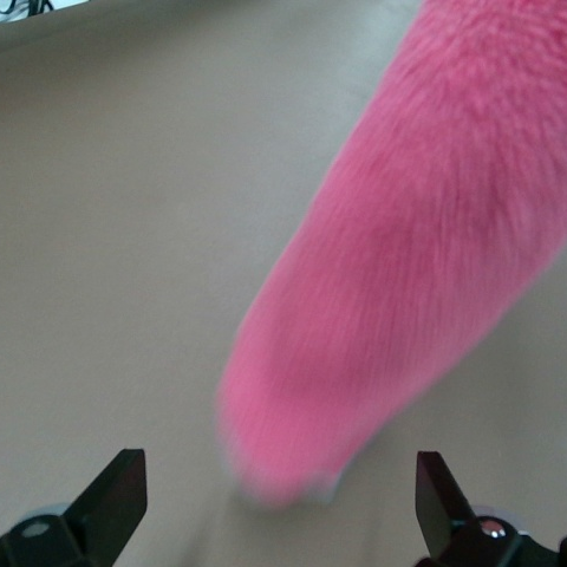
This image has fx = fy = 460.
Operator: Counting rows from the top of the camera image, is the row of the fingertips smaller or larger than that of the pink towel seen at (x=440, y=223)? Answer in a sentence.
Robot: The row number is larger for the fingertips.
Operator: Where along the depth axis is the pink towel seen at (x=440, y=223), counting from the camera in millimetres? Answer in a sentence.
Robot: I'd say 153 millimetres.
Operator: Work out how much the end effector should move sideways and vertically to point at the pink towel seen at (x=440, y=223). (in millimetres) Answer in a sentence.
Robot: Slide 53 millimetres to the right and 85 millimetres up.
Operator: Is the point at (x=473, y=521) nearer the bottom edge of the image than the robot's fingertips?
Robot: Yes.
